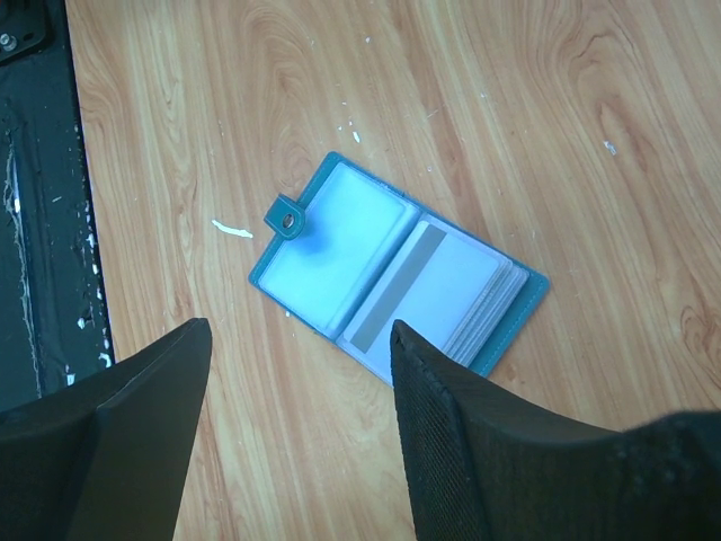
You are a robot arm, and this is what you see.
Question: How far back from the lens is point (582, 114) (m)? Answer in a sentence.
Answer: The camera sees point (582, 114) at a depth of 0.302 metres.

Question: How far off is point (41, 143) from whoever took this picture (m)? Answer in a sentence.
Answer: The distance from the camera to point (41, 143) is 0.375 metres.

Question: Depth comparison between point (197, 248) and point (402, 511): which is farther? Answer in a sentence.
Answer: Of the two, point (197, 248) and point (402, 511), the farther is point (197, 248).

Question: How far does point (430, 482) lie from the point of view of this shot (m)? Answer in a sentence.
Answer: Point (430, 482) appears at a camera distance of 0.095 metres.

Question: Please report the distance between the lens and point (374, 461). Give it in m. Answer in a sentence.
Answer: The range from the camera to point (374, 461) is 0.297 metres.

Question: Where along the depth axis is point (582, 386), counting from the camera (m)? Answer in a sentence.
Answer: The estimated depth of point (582, 386) from the camera is 0.282 metres.

